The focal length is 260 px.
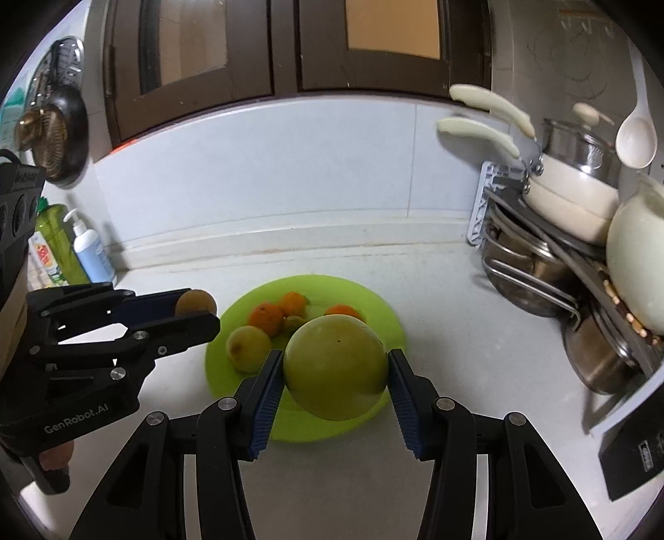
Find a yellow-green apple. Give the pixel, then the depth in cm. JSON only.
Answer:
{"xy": [248, 348], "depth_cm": 22.7}

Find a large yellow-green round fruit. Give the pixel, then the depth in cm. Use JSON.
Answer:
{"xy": [335, 368], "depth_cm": 9.3}

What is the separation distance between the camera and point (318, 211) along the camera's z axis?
0.41m

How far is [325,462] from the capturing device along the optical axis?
0.18 m

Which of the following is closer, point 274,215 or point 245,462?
point 245,462

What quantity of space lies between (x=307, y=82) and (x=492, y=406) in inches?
20.16

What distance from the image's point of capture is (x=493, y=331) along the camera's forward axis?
285 millimetres

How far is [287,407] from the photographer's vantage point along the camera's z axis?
0.22 meters

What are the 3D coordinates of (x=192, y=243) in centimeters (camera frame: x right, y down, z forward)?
(-25.9, -7.7, 40.8)

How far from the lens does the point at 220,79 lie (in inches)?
11.54

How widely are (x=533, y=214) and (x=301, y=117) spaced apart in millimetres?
353

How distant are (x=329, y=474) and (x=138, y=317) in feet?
0.63

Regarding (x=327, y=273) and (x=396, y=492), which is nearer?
(x=396, y=492)

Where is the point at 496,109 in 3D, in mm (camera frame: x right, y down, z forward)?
(211, -232, 226)

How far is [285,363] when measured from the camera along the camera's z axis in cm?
10.7

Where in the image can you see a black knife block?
(639,453)

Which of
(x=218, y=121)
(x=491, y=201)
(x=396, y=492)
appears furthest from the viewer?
(x=491, y=201)

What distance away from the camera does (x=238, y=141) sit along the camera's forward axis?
31.9 cm

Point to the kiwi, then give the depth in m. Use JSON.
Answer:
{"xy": [195, 303], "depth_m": 0.141}

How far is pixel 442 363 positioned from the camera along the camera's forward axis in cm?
25.9

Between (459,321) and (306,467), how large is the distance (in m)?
0.25
